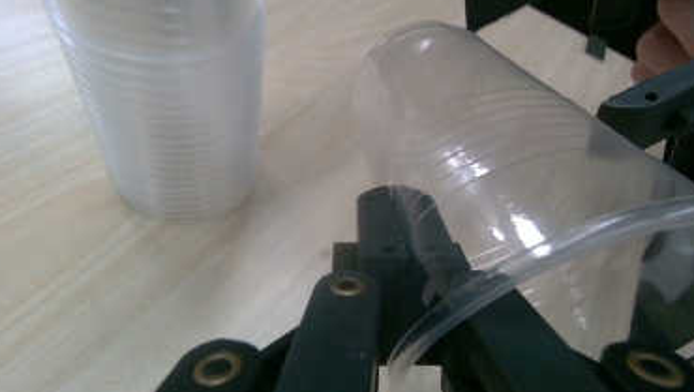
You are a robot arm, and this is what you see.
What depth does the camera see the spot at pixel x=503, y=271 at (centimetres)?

6.9

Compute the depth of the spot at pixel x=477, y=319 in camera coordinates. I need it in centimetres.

6.4

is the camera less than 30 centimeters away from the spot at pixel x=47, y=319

yes

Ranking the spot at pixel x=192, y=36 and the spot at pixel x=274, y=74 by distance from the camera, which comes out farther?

spot at pixel x=274, y=74

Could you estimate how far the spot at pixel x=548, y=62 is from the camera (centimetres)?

37.4

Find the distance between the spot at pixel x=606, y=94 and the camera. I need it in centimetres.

36.4

